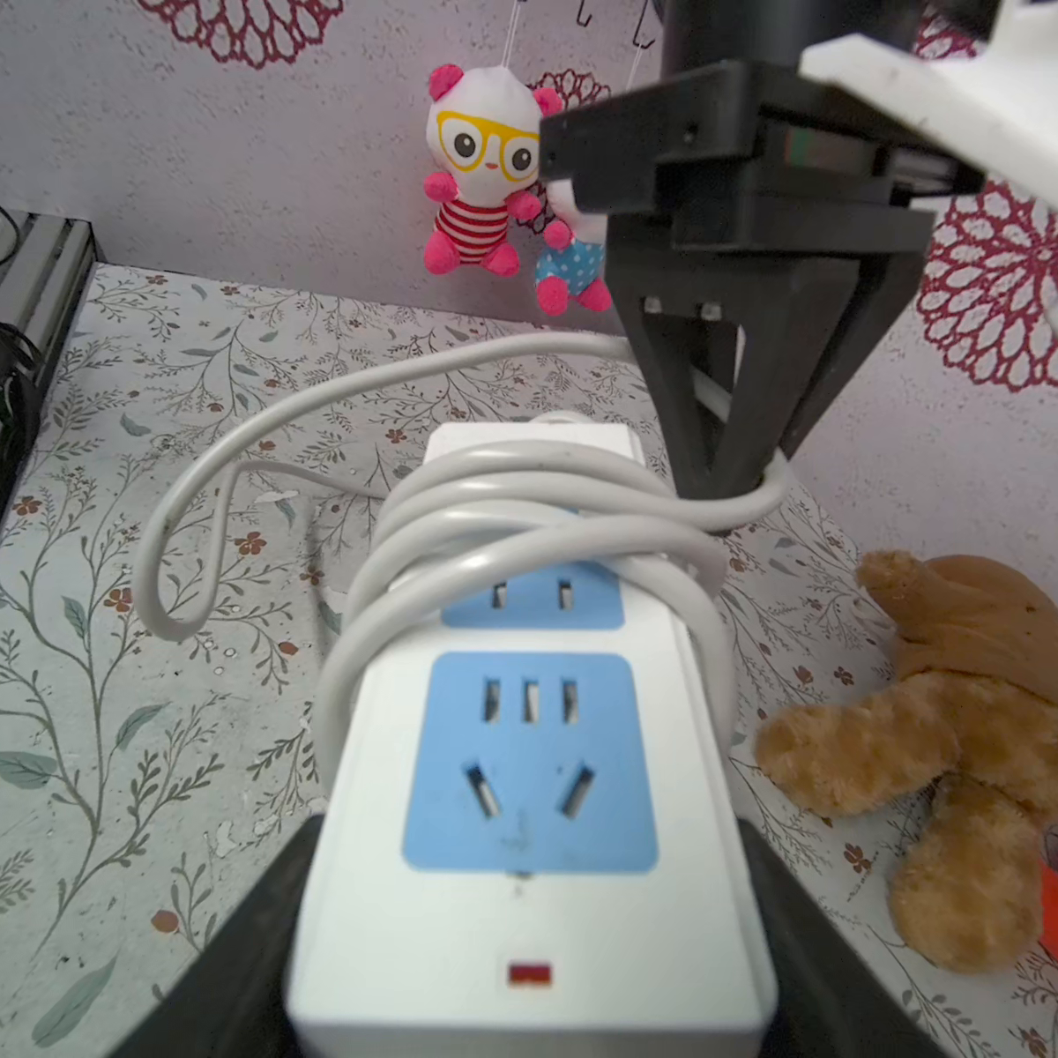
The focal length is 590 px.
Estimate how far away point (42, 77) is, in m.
0.543
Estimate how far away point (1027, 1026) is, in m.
0.328
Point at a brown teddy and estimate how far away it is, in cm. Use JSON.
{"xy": [979, 721], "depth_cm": 35.7}
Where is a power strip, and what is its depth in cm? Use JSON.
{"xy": [532, 909], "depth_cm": 6.9}
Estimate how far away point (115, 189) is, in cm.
61.3
